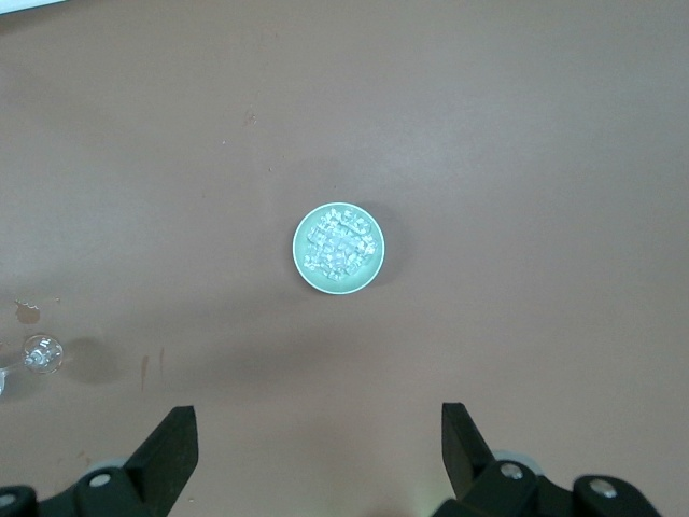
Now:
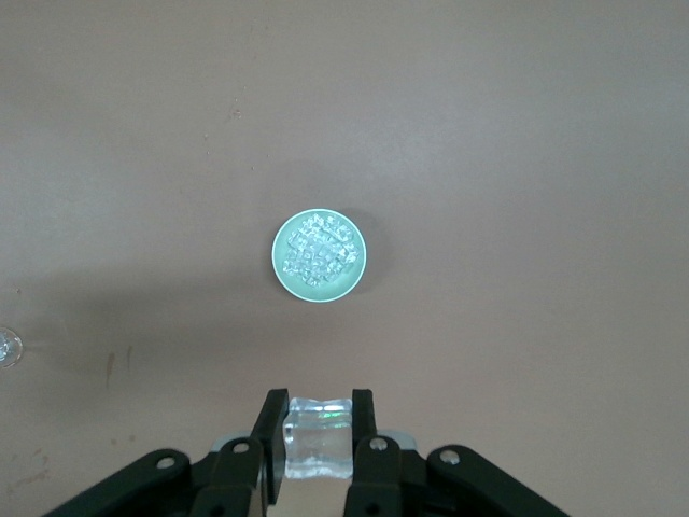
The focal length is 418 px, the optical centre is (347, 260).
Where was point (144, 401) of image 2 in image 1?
[178, 401]
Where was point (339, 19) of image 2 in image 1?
[345, 21]
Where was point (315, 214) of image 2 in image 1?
[333, 209]
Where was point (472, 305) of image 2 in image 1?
[493, 291]
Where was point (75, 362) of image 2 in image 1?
[112, 366]
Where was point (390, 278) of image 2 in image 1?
[409, 268]
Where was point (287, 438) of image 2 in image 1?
moved
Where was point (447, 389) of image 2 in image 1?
[474, 377]
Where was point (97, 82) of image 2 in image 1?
[122, 98]
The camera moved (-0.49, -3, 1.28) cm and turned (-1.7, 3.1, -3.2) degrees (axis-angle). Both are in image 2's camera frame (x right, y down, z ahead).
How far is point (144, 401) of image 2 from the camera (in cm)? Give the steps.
Same point in image 1: (178, 401)
Lens distortion: small
Without the rotation = (178, 401) rotated by (1.7, -3.1, 3.2) degrees = (145, 380)
Disparity in y = 380 - 401 = -21 px
Pixels from centre = 380 - 260 = 120 px
Depth = (focal length * move down - pixels from centre * move ahead) / disparity = (418 * (-3) - 120 * 1.28) / (-21) = (-1254 - 153.6) / (-21) = -1407.6 / (-21) = 67.0 cm
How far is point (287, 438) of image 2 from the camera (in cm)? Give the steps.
Same point in image 1: it moved, so can't triangulate
Estimated depth: about 14.8 cm
